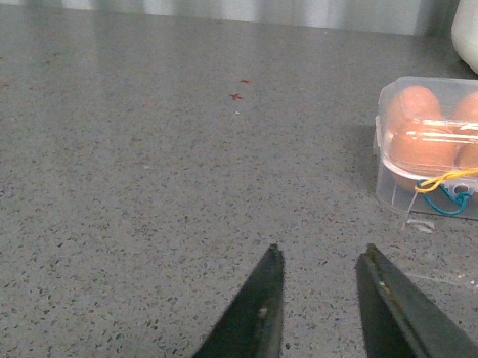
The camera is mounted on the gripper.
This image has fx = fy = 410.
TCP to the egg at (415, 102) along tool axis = 8 inches.
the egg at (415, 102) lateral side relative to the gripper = Right.
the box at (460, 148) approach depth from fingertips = 6 inches.
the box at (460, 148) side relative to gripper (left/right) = Right.
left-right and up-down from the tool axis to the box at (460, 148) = Right: 4 inches; down: 2 inches.
